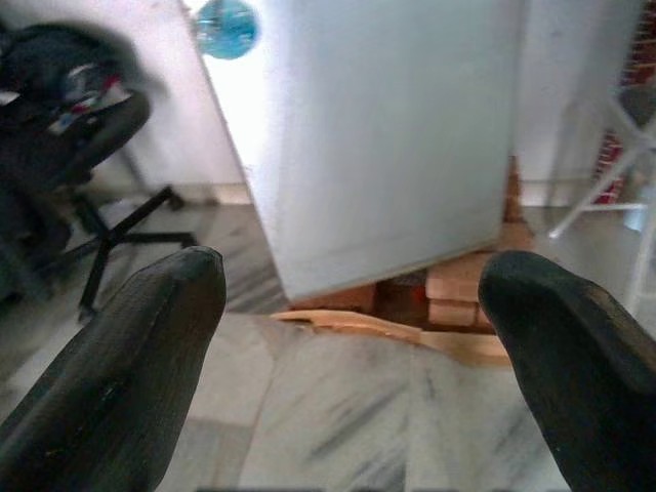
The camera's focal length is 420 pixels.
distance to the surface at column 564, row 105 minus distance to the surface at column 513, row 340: 91.3 cm
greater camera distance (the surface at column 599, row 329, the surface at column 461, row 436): the surface at column 461, row 436
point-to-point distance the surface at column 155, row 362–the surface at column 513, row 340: 7.2 cm
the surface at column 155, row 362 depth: 6.8 cm
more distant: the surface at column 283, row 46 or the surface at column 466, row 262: the surface at column 466, row 262
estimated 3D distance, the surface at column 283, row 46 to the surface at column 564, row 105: 78.9 cm
